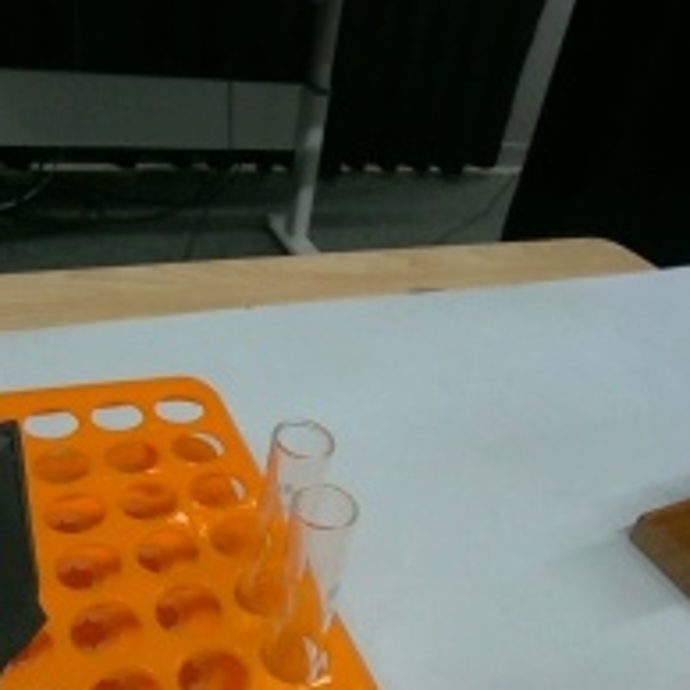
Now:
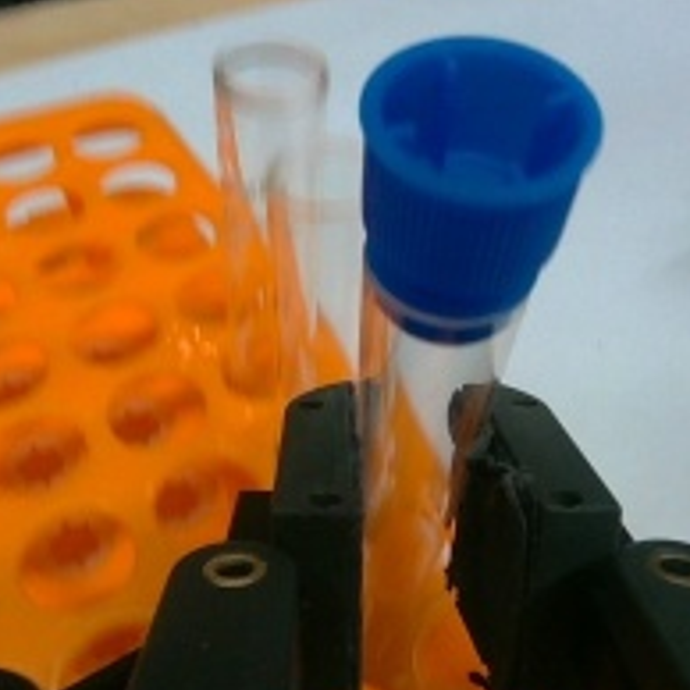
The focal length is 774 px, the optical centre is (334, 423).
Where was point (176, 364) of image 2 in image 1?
[205, 580]
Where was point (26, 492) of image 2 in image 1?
[96, 649]
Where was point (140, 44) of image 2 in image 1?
[203, 317]
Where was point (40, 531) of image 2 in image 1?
[102, 678]
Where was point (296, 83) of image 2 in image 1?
[318, 447]
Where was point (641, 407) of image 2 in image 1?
[529, 662]
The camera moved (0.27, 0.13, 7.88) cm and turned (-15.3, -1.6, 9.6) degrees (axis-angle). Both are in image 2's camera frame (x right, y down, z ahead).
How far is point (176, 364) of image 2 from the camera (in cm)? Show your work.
In image 1: (205, 580)
Lens distortion: small
Without the rotation = (205, 580) rotated by (15.3, 1.6, -9.6) degrees = (240, 389)
Shift in x = 240 - 176 = 64 px
Pixels from centre = 240 - 334 = -94 px
Depth = (focal length * move right - pixels from centre * move ahead) / shift = (774 * 0.27 - (-94) * 7.88) / 64 = (208.98 - (-740.72)) / 64 = 949.7 / 64 = 14.8 cm
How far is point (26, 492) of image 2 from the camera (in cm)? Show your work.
In image 1: (96, 649)
Lens distortion: small
Without the rotation = (96, 649) rotated by (15.3, 1.6, -9.6) degrees = (152, 469)
Shift in x = 152 - 26 = 126 px
Pixels from centre = 152 - 334 = -182 px
Depth = (focal length * move right - pixels from centre * move ahead) / shift = (774 * 0.27 - (-182) * 7.88) / 126 = (208.98 - (-1434.16)) / 126 = 1643.14 / 126 = 13.0 cm
